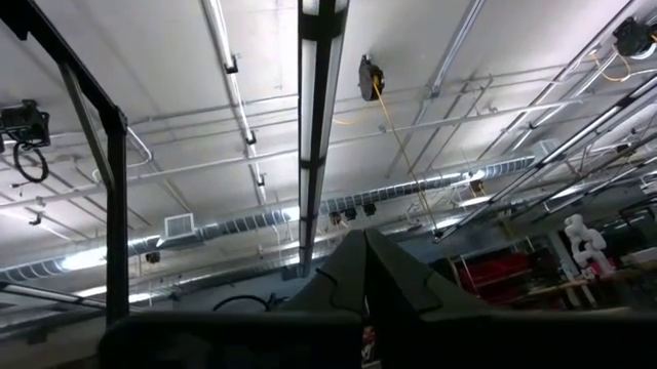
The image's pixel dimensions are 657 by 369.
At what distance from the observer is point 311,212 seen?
3175 millimetres

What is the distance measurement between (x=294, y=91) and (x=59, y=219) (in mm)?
2725

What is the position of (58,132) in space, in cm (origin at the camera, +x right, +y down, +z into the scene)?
(-206.1, -40.4, 250.1)

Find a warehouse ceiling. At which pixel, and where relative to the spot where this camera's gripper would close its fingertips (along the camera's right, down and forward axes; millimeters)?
(205, 122), offset (-1044, -549, 2663)

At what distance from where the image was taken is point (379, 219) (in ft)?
16.17

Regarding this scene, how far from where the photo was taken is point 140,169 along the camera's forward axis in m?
3.07

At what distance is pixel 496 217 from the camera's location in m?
5.13

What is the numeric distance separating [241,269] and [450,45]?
12.522 ft

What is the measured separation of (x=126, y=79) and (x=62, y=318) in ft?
13.23

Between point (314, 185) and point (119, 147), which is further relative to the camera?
point (314, 185)

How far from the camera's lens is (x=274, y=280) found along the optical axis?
5.01 meters

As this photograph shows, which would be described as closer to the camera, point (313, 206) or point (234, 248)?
point (313, 206)

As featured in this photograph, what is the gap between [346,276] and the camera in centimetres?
7.1

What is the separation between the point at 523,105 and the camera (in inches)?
144.52

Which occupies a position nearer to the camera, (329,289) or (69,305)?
(329,289)

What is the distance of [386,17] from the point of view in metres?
2.29

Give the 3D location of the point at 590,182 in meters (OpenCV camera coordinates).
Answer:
(3.836, -0.044, 4.848)

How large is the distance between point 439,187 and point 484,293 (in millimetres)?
1389
